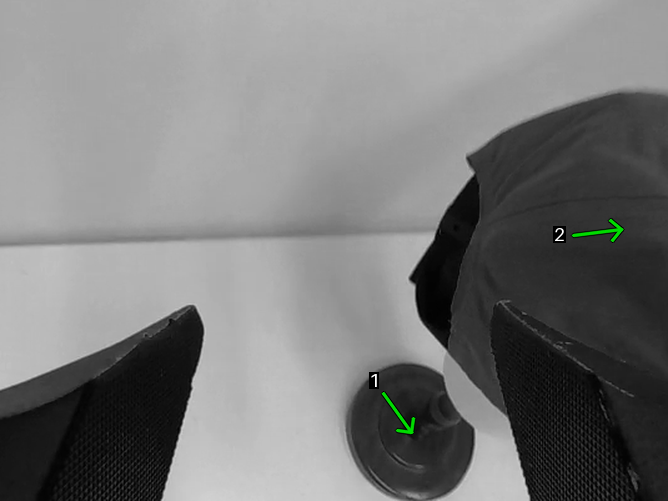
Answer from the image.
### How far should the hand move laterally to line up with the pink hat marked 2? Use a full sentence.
The left/right displacement of the pink hat marked 2 relative to the tool tip is 0.114 m to the right.

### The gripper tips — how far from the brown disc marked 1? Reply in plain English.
Distance from the fingertips to the brown disc marked 1: 0.429 m.

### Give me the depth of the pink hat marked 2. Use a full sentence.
The pink hat marked 2 appears at a camera distance of 0.190 m.

